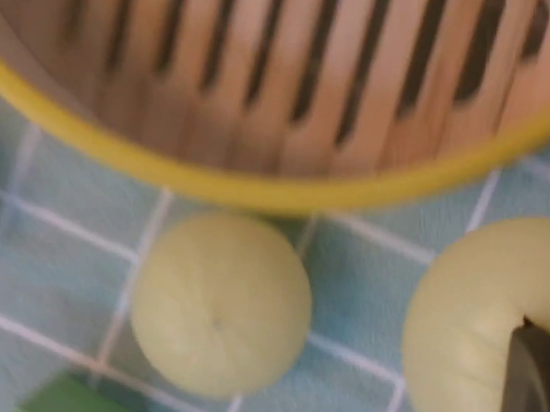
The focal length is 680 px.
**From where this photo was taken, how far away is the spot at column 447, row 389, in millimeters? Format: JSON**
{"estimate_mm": 123}

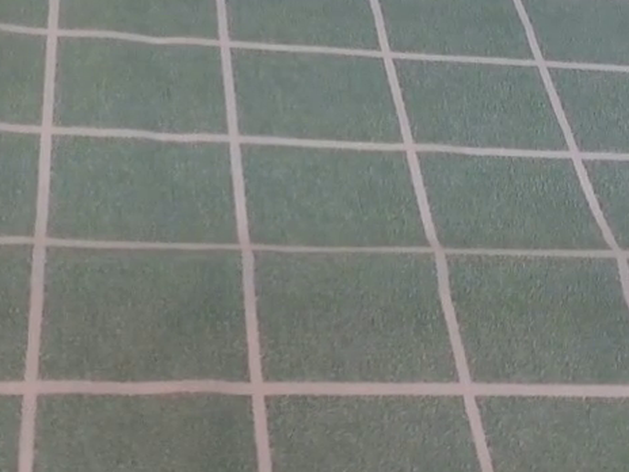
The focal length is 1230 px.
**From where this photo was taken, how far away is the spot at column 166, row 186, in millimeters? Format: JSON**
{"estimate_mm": 306}

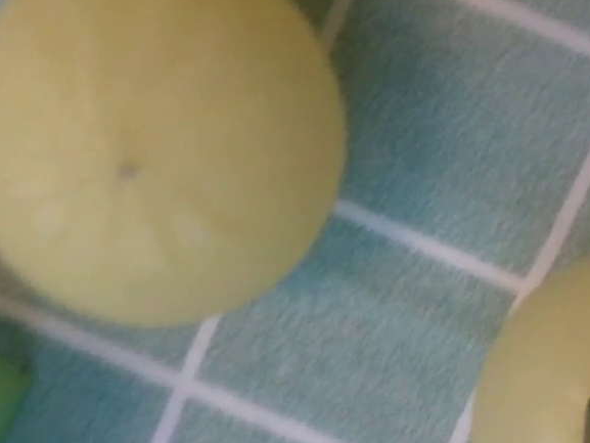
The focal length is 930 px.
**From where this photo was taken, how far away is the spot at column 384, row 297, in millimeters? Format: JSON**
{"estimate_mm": 158}

